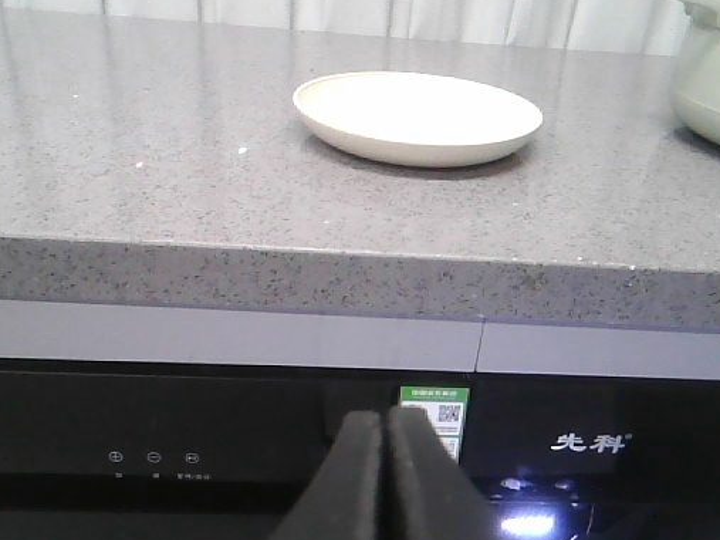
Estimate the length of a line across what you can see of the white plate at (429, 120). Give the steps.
Physical size ≈ 17.6 cm
Edges: (299, 111), (537, 128)
Size in the image = √((537 − 299)² + (128 − 111)²) = 239 px
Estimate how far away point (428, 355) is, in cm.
41.8
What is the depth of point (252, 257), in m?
0.379
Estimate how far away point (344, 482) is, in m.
0.090
